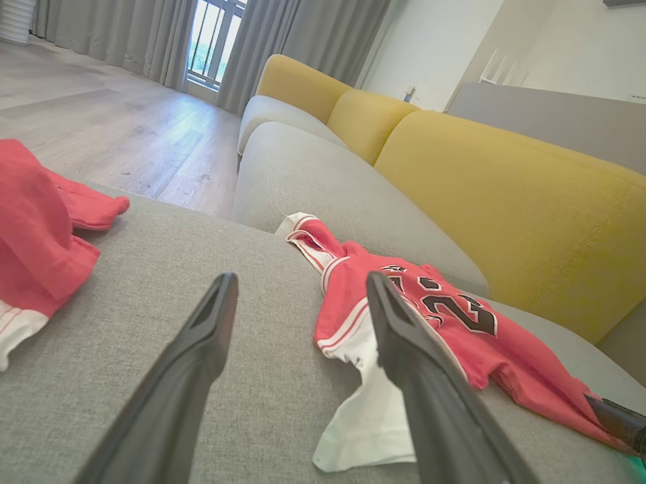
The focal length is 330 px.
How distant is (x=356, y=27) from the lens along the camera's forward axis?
3257 millimetres

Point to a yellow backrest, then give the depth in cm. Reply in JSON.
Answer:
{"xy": [509, 195], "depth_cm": 86.7}

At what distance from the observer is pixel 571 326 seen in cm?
77.2

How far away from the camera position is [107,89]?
7.008 feet

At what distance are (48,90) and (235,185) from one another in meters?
1.183

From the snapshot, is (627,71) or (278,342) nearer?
(278,342)

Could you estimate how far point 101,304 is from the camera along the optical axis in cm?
18.9

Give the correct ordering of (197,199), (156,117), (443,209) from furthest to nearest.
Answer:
(156,117), (197,199), (443,209)

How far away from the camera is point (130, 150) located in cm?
141.9

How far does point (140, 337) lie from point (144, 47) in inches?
146.47

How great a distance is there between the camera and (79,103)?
1656 millimetres

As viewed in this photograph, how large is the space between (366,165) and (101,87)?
1.948 m

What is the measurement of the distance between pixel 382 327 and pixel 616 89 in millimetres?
1765

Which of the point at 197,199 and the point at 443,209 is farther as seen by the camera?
the point at 197,199

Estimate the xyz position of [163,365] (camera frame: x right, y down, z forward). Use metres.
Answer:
(-0.034, 0.026, 0.066)

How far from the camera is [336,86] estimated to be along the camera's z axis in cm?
261.3

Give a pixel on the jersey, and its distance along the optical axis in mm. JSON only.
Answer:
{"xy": [475, 343], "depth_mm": 320}

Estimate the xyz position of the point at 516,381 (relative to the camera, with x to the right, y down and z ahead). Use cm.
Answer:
(16.5, 12.0, 28.3)

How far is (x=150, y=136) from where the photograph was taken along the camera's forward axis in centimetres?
168.7
